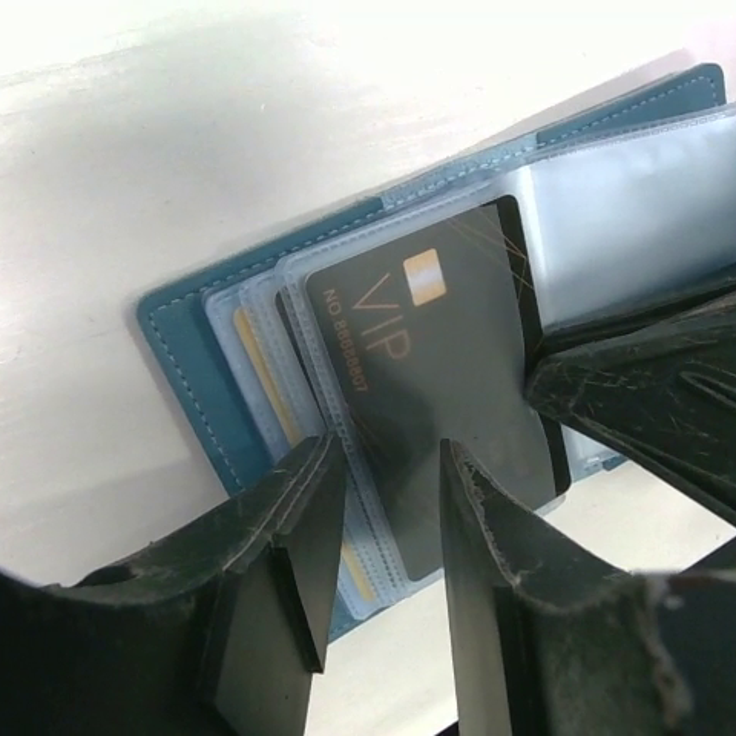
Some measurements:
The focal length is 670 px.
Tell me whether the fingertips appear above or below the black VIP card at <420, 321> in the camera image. Below.
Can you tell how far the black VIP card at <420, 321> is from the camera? 156 mm.
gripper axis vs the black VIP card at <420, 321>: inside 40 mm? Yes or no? Yes.
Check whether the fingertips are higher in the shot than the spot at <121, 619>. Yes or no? Yes.
